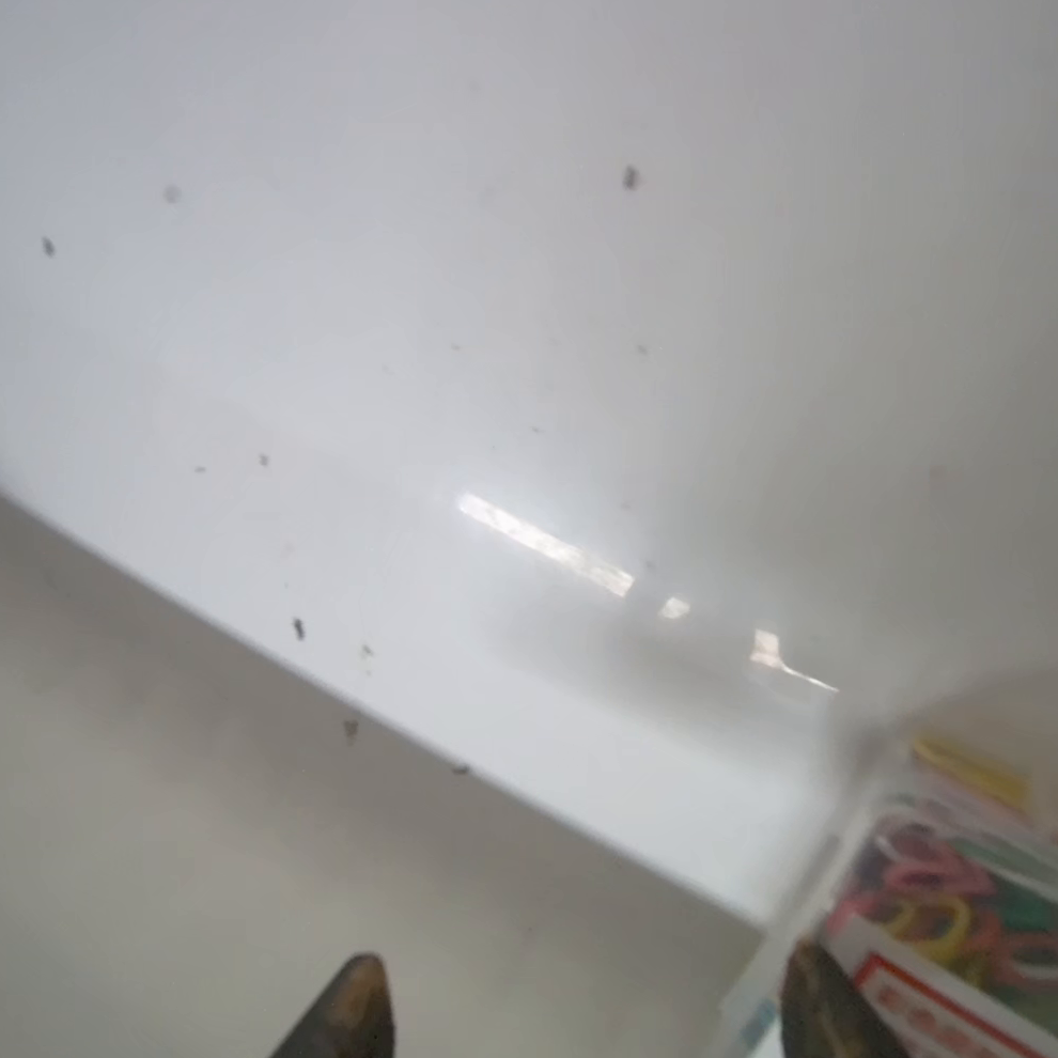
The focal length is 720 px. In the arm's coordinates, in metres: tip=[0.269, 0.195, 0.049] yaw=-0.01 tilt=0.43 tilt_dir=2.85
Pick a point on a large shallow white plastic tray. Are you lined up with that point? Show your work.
Large shallow white plastic tray: at (741, 349)
Going straight down, the gripper lands at: (674, 827)
Offset right in the picture: about 0.006 m
Offset up in the picture: about 0.076 m
Picture right, in the arm's axes = (cos(yaw), sin(yaw)) = (cos(-0.01), sin(-0.01)) = (1.000, -0.010)
Picture up, in the arm's axes = (-sin(yaw), cos(yaw)) = (0.010, 1.000)
Move = offset right * picture right + offset up * picture up = 0.006 * (1.000, -0.010) + 0.076 * (0.010, 1.000) = (0.007, 0.076) m
Goal = tip + move = (0.269, 0.195) + (0.007, 0.076) = (0.276, 0.271) m
Length of the move = sqrt(0.007^2 + 0.076^2) = 0.076 m
Lined up (within 0.02 m)? 0.076 >= 0.02, so no
